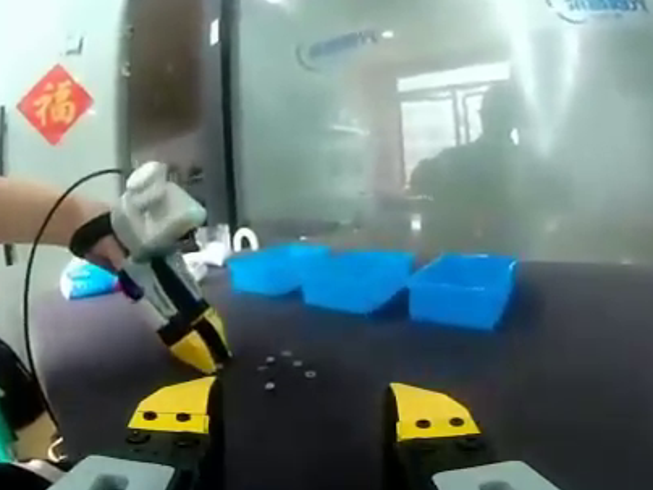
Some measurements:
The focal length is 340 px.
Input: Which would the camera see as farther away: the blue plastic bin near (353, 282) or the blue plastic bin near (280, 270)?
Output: blue plastic bin near (280, 270)
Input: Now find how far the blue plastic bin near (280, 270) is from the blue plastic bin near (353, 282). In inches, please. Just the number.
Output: 5.9
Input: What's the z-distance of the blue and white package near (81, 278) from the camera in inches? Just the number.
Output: 21.5
